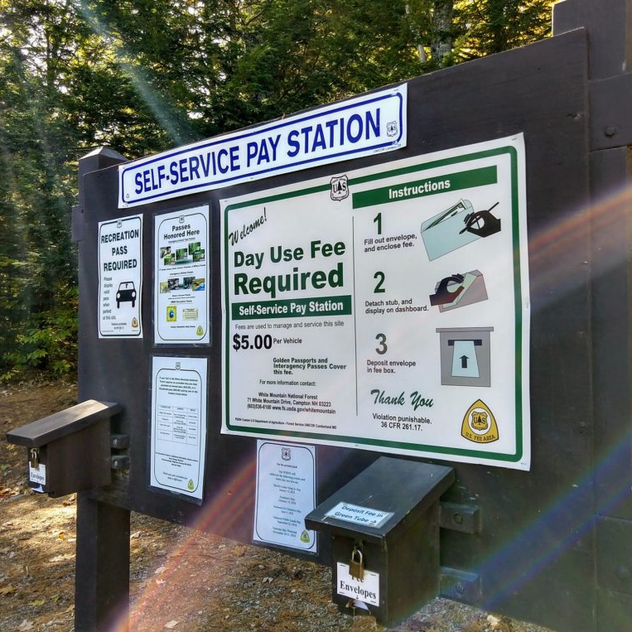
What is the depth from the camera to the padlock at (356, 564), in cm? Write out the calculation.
Opposite edges: (357, 544), (356, 580)
Physical size across the line of sight: about 8.6 cm
Size in the image = sqrt((357 - 356)^2 + (580 - 544)^2) = 36 px
Focal length: about 580 px
Distance = focal length * physical size / size in the image = 580 * 8.6 / 36 = 138.6 cm
